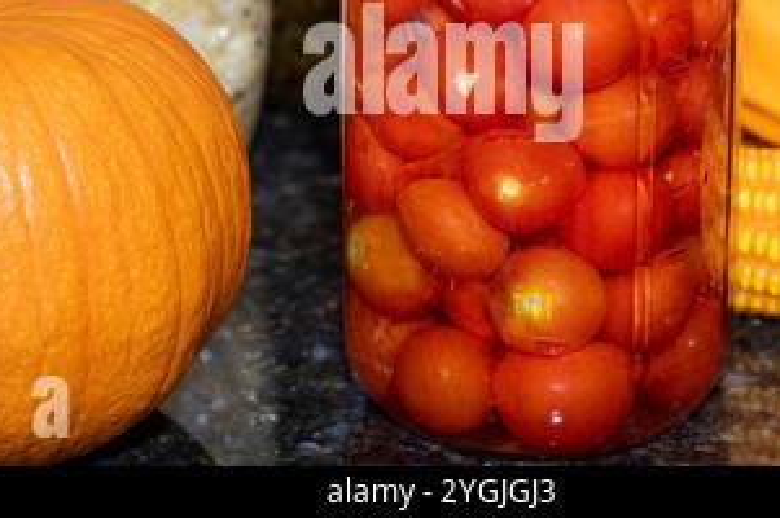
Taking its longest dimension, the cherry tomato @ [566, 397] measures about 0.03 meters.
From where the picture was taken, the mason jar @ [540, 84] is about 0.88 meters away.
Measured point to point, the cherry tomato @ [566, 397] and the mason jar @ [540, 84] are 0.08 meters apart.
